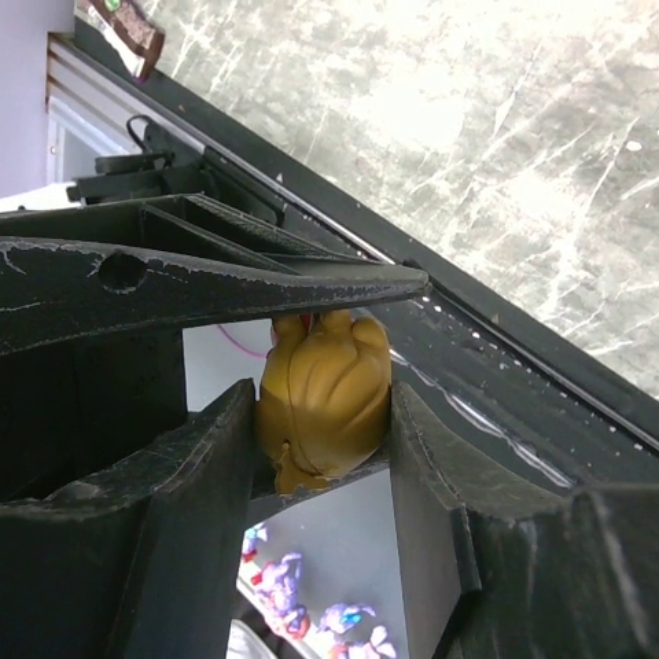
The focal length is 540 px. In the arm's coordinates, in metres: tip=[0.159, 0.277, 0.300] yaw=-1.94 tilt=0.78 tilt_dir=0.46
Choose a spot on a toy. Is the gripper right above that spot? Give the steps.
Toy: pixel (323, 405)
Where the gripper would land: (587, 226)
Error right in the picture ≈ 0.010 m (measured in the arm's xy plane; from this camera angle, the point appears left of the landing spot)
Error up in the picture ≈ 0.006 m (measured in the arm's xy plane; from this camera angle, the point appears below the landing spot)
Picture right, in the arm's axes = (cos(yaw), sin(yaw)) = (cos(-1.94), sin(-1.94)) = (-0.361, -0.933)
Picture up, in the arm's axes = (-sin(yaw), cos(yaw)) = (0.933, -0.361)
Move = error right × picture right + error up × picture up = 0.010 × (-0.361, -0.933) + 0.006 × (0.933, -0.361) = (0.002, -0.011) m
Target = tip + move = (0.159, 0.277) + (0.002, -0.011) = (0.161, 0.266) m
Length of the move = √(0.002² + (-0.011)²) = 0.011 m
Lined up (within 0.02 m)? 0.011 < 0.02, so yes
